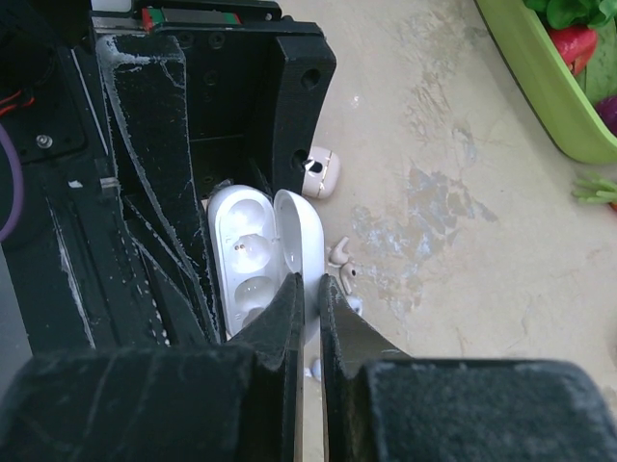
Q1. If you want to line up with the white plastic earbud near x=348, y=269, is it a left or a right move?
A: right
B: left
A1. A

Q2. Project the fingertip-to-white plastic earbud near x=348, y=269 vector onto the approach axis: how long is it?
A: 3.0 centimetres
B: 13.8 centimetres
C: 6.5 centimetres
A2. B

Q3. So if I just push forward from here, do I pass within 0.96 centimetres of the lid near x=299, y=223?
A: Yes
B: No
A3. B

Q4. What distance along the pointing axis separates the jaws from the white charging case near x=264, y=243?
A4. 1.5 centimetres.

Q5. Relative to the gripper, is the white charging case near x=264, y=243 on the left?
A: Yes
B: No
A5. A

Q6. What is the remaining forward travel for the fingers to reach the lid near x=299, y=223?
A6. 1.2 centimetres.

